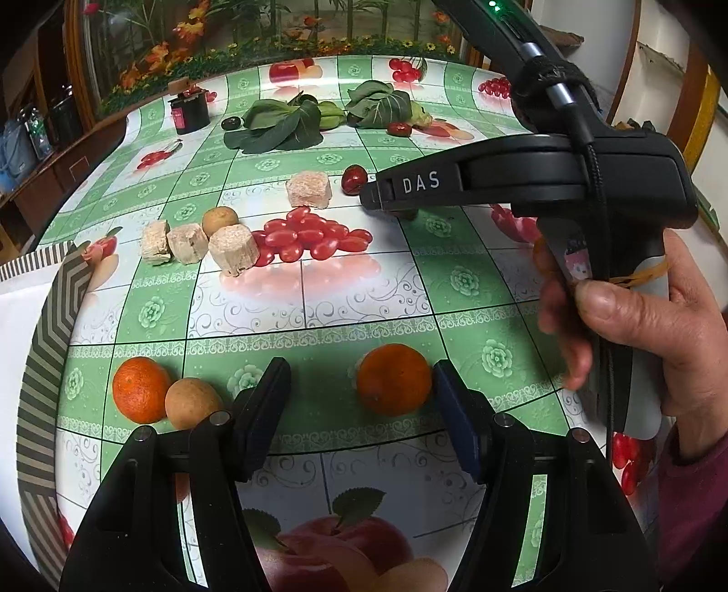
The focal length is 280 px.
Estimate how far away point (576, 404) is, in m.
0.117
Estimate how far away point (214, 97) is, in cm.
35.2
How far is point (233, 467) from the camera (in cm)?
6.2
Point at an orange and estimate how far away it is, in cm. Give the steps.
Position in the image: (393, 380)
Edges: (356, 380), (432, 380)
Span in the image = 432 - 356 = 76 px
Real span: about 3.1 cm
Depth = focal length * real span / span in the image = 280 * 3.1 / 76 = 11.4 cm
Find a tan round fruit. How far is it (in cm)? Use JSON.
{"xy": [192, 403], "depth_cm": 9.1}
